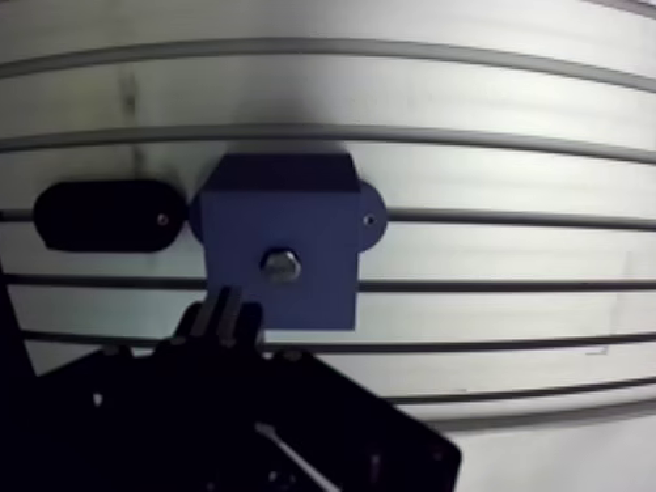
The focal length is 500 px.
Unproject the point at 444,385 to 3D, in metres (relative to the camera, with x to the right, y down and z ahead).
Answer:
(0.088, 0.105, 0.363)

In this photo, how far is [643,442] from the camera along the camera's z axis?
39.5 cm

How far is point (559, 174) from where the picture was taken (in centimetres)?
29.6

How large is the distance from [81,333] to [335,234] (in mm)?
225

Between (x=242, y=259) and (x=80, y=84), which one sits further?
(x=80, y=84)

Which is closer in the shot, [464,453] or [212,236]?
[212,236]

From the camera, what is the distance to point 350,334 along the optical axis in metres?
0.341

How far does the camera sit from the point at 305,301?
248 mm

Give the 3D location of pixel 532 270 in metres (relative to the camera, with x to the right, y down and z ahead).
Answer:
(0.140, 0.016, 0.324)

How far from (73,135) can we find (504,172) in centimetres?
27.1

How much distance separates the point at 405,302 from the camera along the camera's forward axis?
13.07 inches

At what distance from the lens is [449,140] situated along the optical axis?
292mm

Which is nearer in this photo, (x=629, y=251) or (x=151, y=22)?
(x=151, y=22)

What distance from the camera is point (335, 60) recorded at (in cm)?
26.7

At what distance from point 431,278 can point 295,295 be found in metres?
0.114

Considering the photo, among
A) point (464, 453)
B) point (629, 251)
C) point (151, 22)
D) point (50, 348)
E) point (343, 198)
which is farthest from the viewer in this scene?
point (464, 453)

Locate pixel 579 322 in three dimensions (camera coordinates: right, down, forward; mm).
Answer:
(191, 57, 344)

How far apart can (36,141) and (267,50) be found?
0.534ft

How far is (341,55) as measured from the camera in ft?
0.873

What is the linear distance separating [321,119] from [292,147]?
0.023 meters

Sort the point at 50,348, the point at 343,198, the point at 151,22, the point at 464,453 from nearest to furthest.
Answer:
the point at 343,198, the point at 151,22, the point at 50,348, the point at 464,453

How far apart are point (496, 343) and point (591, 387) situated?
114 millimetres

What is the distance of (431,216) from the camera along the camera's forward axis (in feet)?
1.026
